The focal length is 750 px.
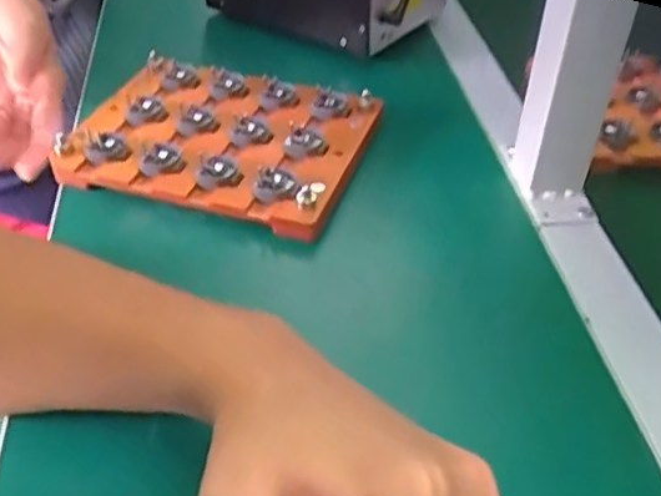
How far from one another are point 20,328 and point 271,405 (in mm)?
144

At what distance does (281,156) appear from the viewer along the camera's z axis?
0.515 m

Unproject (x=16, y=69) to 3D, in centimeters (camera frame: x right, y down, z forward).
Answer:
(-23.9, -13.6, 57.1)

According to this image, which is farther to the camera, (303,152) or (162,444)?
(303,152)

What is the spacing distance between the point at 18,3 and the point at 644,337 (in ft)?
1.643

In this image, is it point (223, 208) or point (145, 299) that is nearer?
point (145, 299)

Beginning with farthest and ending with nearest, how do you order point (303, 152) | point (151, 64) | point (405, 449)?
1. point (151, 64)
2. point (303, 152)
3. point (405, 449)

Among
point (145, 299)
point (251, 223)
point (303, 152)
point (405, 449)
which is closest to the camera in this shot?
point (405, 449)

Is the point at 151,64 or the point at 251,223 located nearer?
the point at 251,223

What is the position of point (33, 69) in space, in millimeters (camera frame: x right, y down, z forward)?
(-224, -135, 565)

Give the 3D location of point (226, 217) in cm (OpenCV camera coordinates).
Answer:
(-6.6, -1.9, 47.2)

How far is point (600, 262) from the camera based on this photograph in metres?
0.458

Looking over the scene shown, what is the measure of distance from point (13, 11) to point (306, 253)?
31.5cm

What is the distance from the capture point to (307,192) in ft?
1.486

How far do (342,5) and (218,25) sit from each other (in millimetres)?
130

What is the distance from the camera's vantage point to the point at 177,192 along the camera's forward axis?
47.1 cm

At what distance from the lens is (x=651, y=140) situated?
54.4 cm

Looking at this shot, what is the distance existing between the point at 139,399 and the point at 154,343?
0.026m

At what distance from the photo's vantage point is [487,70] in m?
0.693

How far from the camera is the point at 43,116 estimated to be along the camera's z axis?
1.882ft

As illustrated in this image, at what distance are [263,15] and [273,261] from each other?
0.322 meters

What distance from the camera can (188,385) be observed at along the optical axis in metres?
0.283

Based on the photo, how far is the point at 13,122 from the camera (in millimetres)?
579
